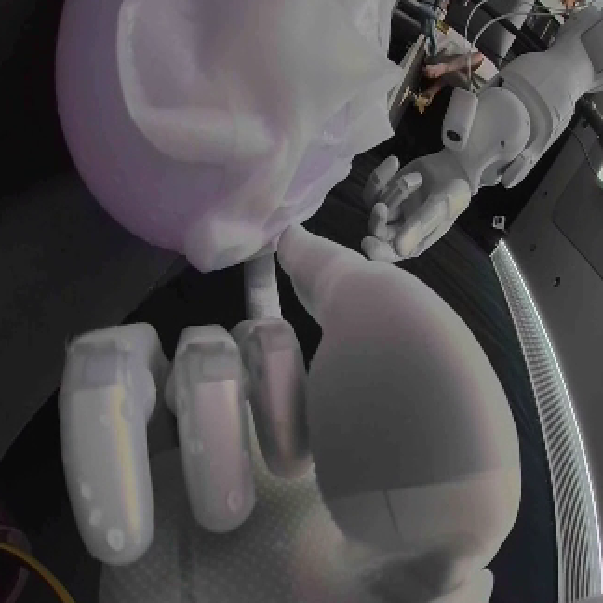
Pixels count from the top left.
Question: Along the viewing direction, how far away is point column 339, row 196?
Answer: approximately 132.3 cm

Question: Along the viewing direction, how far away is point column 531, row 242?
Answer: approximately 163.7 cm

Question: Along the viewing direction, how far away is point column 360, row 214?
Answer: approximately 130.0 cm

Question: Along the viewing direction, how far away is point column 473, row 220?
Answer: approximately 215.5 cm

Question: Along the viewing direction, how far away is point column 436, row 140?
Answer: approximately 191.9 cm

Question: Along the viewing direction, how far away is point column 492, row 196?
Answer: approximately 196.8 cm

